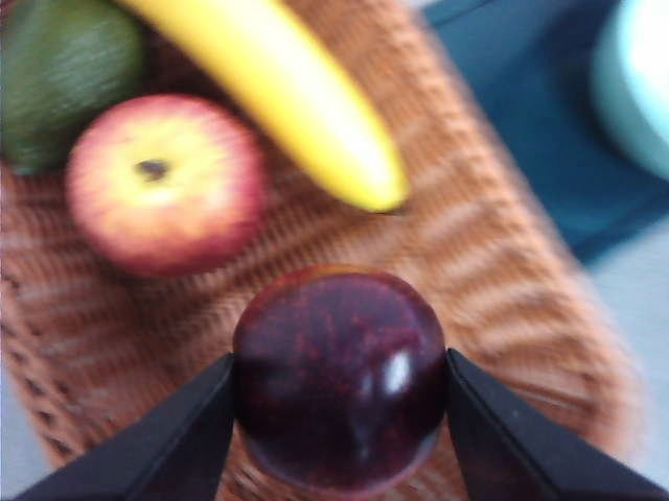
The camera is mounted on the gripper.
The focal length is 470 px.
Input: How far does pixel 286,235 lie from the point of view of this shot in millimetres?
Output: 230 mm
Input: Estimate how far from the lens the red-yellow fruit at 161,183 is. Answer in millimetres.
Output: 160 mm
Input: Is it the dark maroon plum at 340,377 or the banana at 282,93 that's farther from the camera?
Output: the banana
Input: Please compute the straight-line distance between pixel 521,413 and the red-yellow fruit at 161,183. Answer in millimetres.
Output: 129 mm
